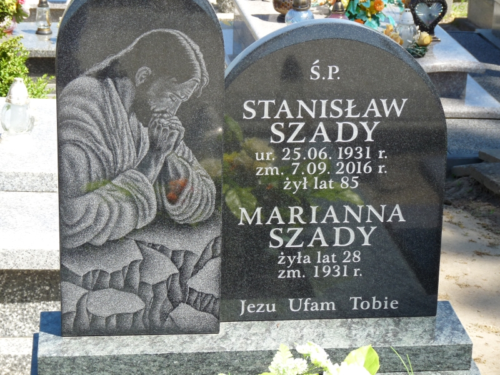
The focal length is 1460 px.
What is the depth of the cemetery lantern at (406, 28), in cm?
578.0
